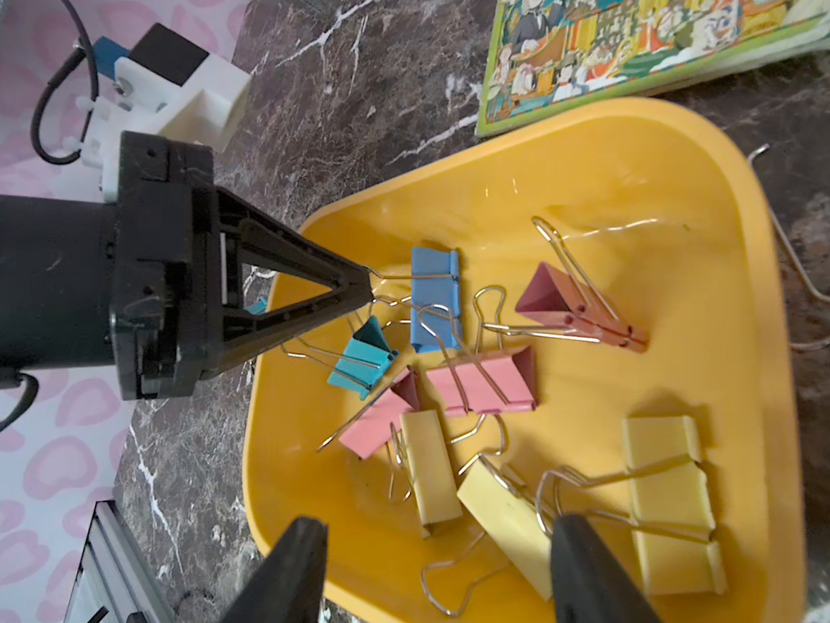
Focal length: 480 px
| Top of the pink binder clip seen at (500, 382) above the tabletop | 21 millimeters. |
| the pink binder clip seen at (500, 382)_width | 26 millimeters. |
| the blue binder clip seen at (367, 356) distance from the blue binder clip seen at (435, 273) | 63 millimeters. |
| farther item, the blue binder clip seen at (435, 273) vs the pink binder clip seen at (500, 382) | The blue binder clip. |
